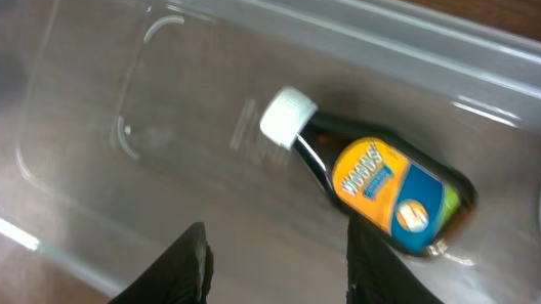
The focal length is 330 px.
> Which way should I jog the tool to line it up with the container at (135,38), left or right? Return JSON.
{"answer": "left"}
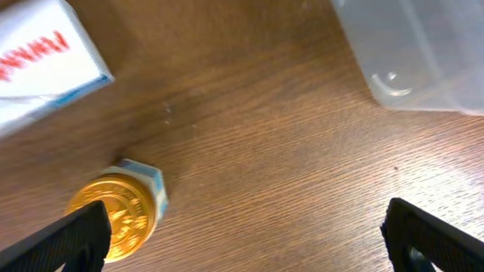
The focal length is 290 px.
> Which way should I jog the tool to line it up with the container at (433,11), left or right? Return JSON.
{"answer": "right"}
